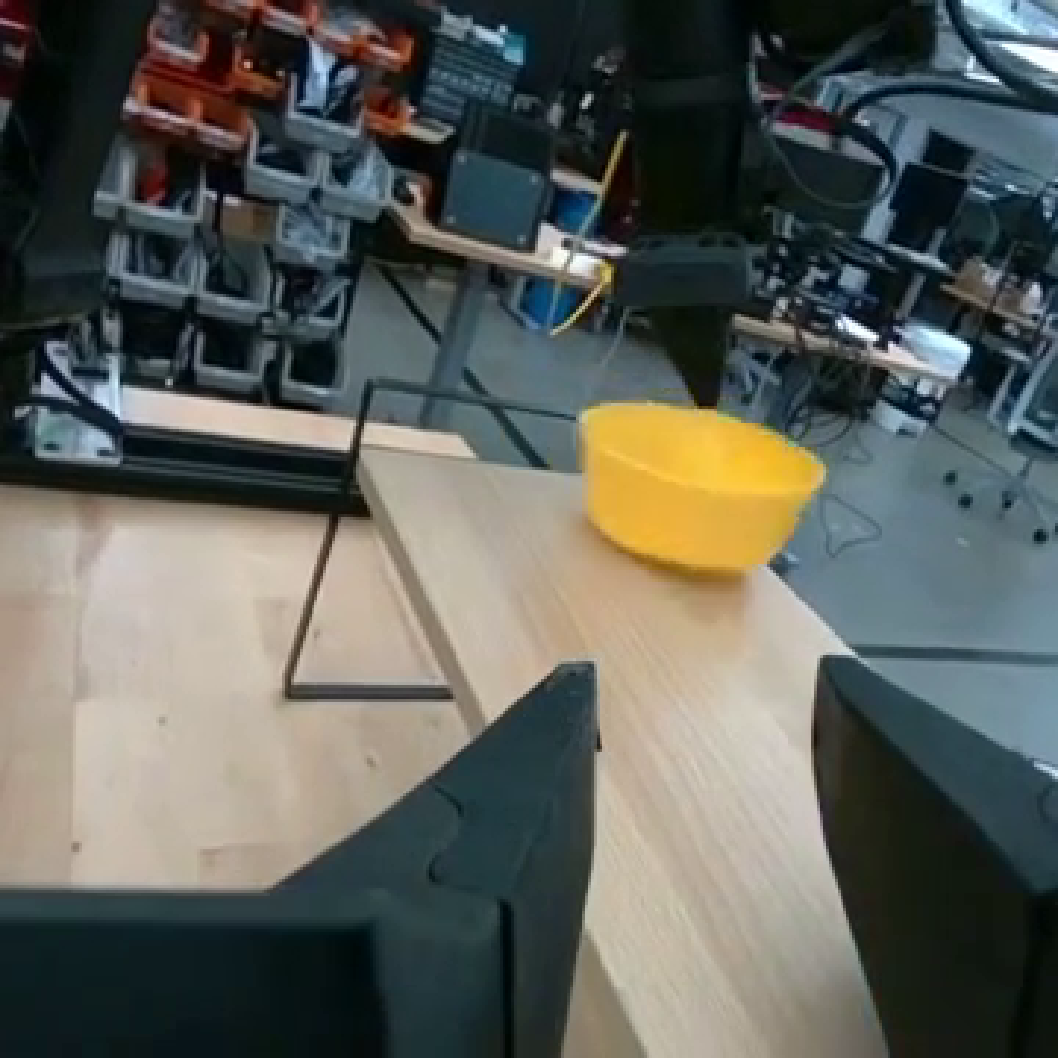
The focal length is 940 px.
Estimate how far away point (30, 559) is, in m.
0.52
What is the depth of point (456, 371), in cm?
283.0
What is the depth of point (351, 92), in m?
2.07
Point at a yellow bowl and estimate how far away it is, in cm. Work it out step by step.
Position in the image: (695, 498)
Edge pixels: (582, 474), (803, 502)
Apparent size = √((803 - 582)² + (502 - 474)²) = 223 px
Actual size ≈ 10.1 cm
Depth = focal length · actual size / apparent size = 940 · 10.1 / 223 = 42.6 cm
